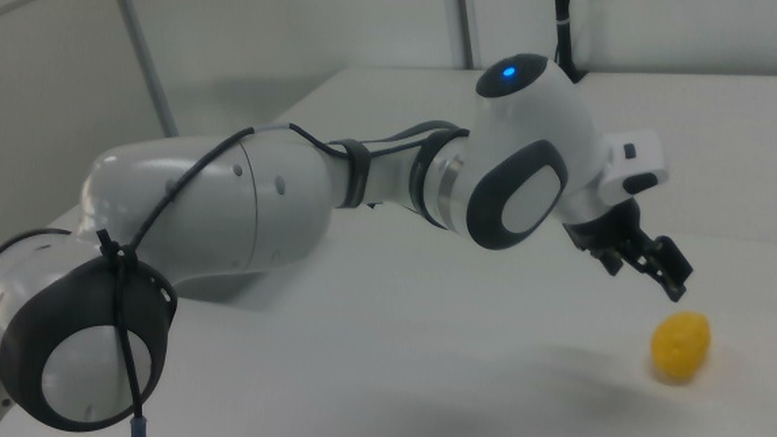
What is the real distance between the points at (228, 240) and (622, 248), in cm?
46.7
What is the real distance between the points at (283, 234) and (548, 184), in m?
0.26
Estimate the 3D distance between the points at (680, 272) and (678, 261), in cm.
1.7
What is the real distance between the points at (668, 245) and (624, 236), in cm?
4.5
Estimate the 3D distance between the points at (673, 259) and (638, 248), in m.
0.04
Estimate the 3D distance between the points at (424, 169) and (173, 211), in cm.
28.6
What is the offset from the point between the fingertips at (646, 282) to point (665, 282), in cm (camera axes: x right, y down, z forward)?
-0.2, -0.3, -7.3
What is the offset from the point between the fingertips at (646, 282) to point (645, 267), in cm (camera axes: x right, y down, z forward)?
-2.3, -1.9, -7.2
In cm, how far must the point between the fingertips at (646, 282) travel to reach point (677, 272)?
8.6
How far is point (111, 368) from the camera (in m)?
0.53
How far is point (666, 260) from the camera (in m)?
0.86
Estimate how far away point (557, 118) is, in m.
0.75
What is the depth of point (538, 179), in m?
0.74
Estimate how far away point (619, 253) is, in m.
0.89
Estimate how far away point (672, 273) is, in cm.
86.4
